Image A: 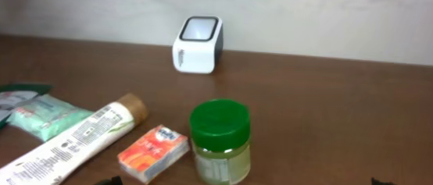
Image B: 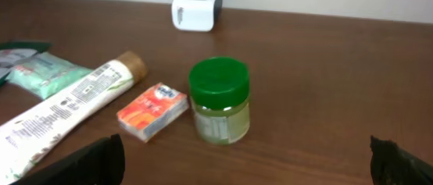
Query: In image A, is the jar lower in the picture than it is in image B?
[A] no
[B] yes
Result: B
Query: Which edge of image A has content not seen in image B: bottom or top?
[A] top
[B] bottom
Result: A
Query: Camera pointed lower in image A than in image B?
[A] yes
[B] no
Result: B
